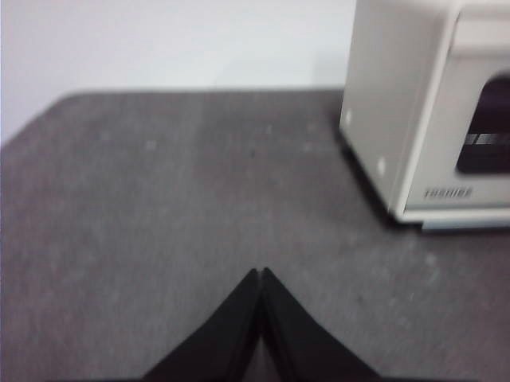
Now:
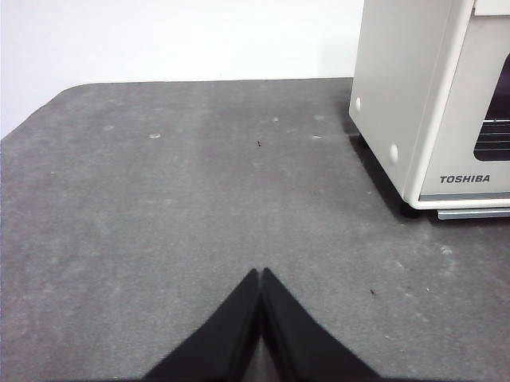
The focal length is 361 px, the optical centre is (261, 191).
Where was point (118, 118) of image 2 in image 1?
[115, 126]
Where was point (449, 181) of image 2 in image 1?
[432, 195]
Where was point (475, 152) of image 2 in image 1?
[456, 166]
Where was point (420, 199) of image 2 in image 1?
[405, 212]
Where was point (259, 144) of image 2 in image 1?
[253, 154]
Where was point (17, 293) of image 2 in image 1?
[18, 298]
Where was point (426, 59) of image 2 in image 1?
[411, 79]
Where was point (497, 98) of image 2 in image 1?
[478, 116]
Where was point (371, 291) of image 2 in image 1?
[358, 298]
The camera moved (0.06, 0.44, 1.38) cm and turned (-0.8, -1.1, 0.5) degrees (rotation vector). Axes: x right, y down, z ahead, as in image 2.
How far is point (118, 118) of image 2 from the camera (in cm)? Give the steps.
In image 1: (115, 126)
Lens distortion: small
With the camera's turn undone = (115, 126) rotated by (0.8, 1.1, -0.5) degrees = (122, 123)
Disparity in y = 123 − 118 = 5 px, too small to triangulate
Estimated depth ≈ 55.2 cm
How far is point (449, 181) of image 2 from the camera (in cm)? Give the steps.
In image 1: (432, 195)
Lens distortion: small
With the camera's turn undone = (432, 195) rotated by (0.8, 1.1, -0.5) degrees = (441, 188)
Disparity in x = 441 − 449 = -8 px, too small to triangulate
Estimated depth ≈ 29.6 cm
